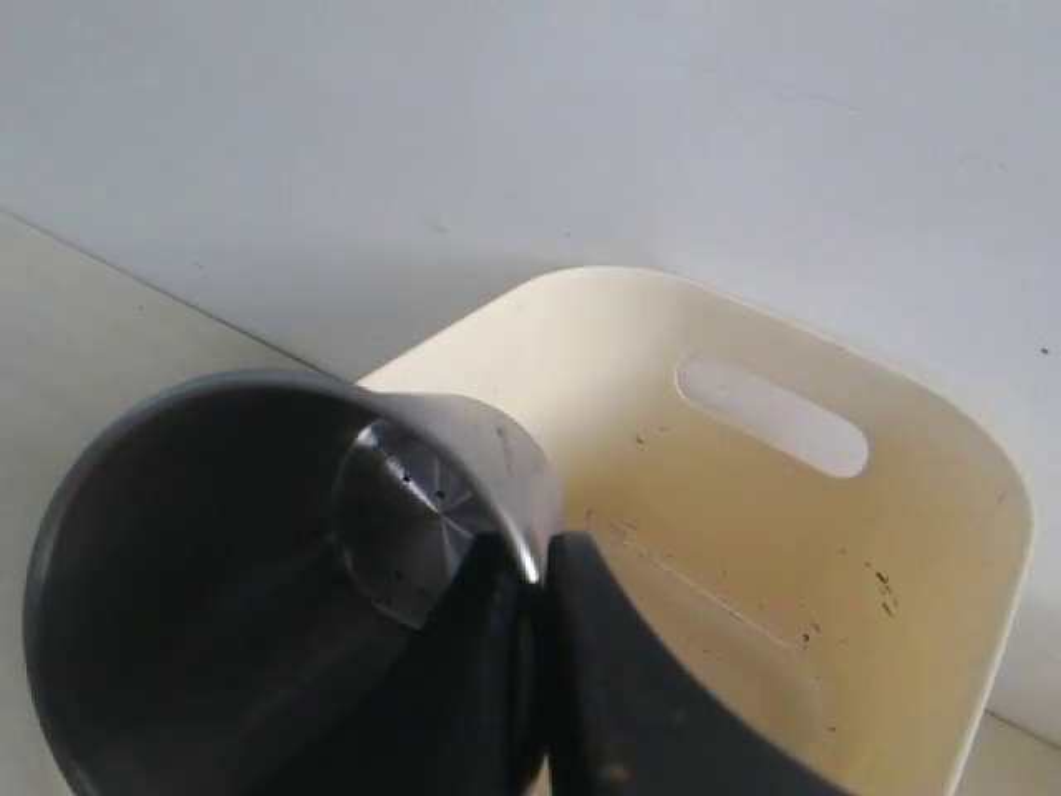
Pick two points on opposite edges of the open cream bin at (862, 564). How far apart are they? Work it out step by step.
True size ≈ 18.5 cm
Opposite edges: (530, 281), (990, 687)
Size in the image = √((990 - 530)² + (687 - 281)²) = 614 px
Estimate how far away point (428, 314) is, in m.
0.401
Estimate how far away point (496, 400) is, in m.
0.307
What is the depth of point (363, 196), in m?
0.384
